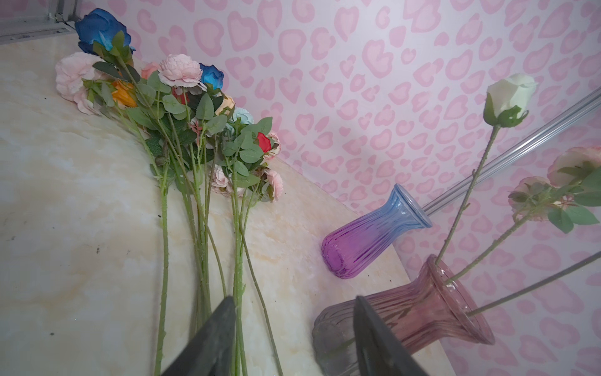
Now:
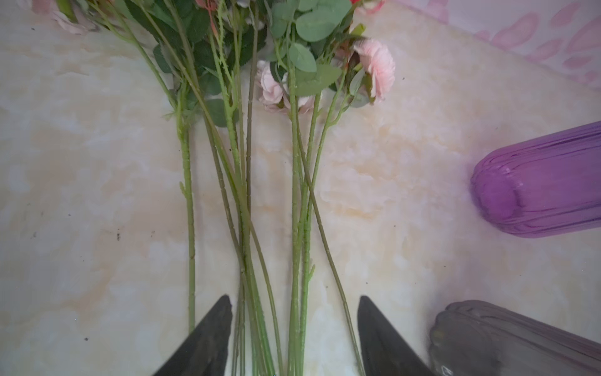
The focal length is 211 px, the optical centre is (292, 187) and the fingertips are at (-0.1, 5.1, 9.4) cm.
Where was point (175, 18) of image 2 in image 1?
[173, 129]
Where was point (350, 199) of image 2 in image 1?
[263, 250]
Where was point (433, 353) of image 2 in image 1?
[315, 344]
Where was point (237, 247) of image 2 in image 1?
[194, 268]
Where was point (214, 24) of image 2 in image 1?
[198, 140]
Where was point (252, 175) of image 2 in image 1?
[204, 226]
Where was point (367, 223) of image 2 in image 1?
[273, 265]
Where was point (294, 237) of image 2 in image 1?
[231, 267]
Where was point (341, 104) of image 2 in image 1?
[255, 198]
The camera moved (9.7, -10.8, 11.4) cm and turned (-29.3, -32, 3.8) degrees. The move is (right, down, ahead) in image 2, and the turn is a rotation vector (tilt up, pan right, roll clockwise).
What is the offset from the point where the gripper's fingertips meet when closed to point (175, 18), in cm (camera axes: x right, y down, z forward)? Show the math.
In image 1: (173, 129)
Lens distortion: small
Without the rotation = (173, 129) rotated by (29.3, 32, -3.8) degrees = (282, 8)
Parallax in x = 282 - 175 = 107 px
Pixels from centre = 282 - 292 = -10 px
Depth = (focal length * move right - pixels from centre * move ahead) / parallax = (211 * 9.7 - (-10) * 11.4) / 107 = (2046.7 - (-114)) / 107 = 2160.7 / 107 = 20.2 cm
Right of the camera ≈ -11.2 cm
Down from the camera ≈ -15.2 cm
From the fingertips = (right, down, depth) - fingertips = (-11.2, -15.2, 20.2) - (-0.1, 5.1, 9.4) = (-11.1, -20.3, 10.8) cm
Between the fingers? no
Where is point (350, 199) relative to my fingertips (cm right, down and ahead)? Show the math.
In image 1: (263, 250)
Lens distortion: small, but non-square pixels can throw off triangulation
Estimated depth ≈ 23.7 cm
Right of the camera = (x - centre x) * depth / focal length = (350 - 292) * 23.7 / 211 = 6.5 cm
Down from the camera = (y - centre y) * depth / focal length = (199 - 187) * 23.7 / 211 = 1.3 cm
From the fingertips = (right, down, depth) - fingertips = (6.5, 1.3, 23.7) - (-0.1, 5.1, 9.4) = (6.6, -3.8, 14.3) cm
Between the fingers? no
